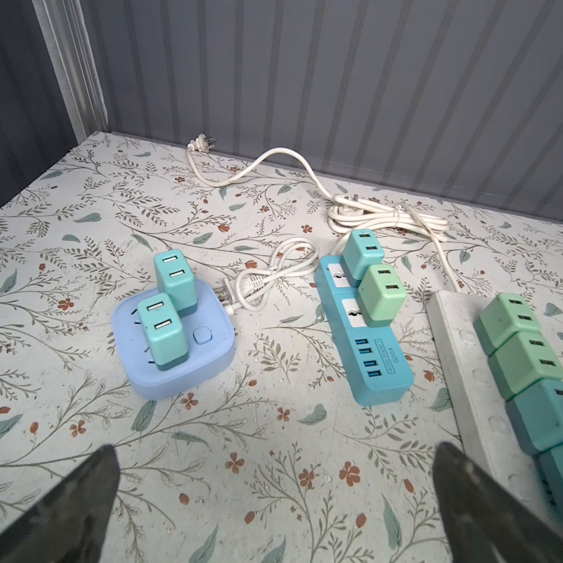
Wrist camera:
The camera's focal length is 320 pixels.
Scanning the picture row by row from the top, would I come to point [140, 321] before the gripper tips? yes
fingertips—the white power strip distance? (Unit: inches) 12.6 inches
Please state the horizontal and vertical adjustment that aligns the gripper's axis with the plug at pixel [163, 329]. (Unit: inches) left: 3.2 inches, down: 1.8 inches
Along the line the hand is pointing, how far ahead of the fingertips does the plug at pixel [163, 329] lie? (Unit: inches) 5.3 inches
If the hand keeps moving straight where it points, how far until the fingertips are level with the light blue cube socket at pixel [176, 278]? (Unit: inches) 7.0 inches
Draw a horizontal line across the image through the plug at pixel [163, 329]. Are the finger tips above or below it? below
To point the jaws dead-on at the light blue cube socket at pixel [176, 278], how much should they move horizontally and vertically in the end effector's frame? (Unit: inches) left: 3.2 inches, down: 1.2 inches
